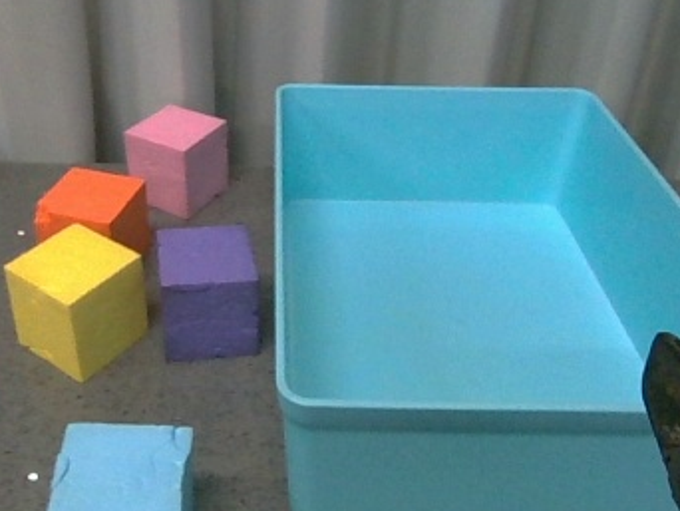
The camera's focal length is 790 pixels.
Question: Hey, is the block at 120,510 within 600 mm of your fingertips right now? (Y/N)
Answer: Y

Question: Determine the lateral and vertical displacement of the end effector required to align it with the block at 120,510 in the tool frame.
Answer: left by 59 mm, down by 226 mm

